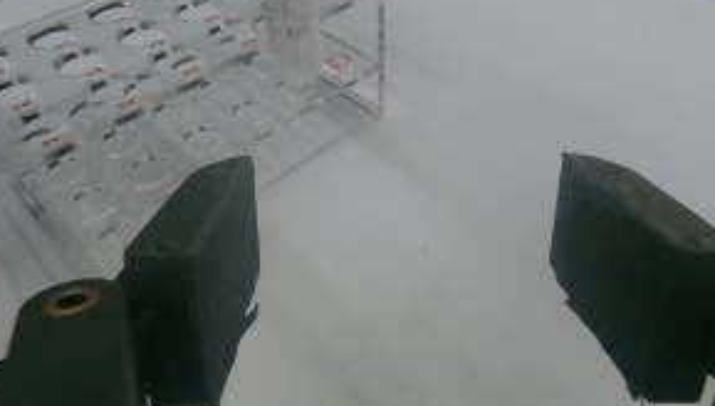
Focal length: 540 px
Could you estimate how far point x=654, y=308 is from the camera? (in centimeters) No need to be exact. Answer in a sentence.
Looking through the camera, point x=654, y=308 is about 7 centimeters away.
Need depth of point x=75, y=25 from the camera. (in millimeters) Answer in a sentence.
The range from the camera to point x=75, y=25 is 205 millimeters.
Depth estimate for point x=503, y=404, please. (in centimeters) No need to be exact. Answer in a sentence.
In camera coordinates, point x=503, y=404 has a depth of 17 centimeters.
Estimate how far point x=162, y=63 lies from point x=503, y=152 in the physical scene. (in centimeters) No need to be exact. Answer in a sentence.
The real-world distance between point x=503, y=152 and point x=162, y=63 is approximately 15 centimeters.
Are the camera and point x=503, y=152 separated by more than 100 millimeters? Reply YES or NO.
YES
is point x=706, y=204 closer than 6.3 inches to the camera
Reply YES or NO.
NO
